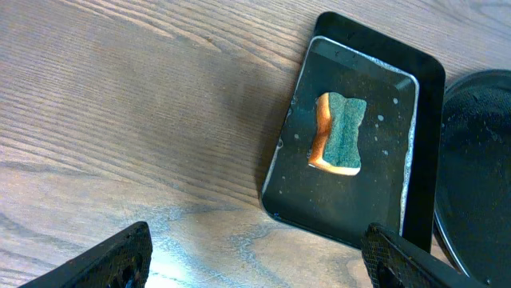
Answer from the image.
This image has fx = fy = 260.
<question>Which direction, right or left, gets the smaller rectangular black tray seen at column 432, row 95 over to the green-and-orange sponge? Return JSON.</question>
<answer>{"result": "left"}</answer>
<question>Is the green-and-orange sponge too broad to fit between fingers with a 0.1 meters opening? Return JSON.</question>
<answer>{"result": false}</answer>
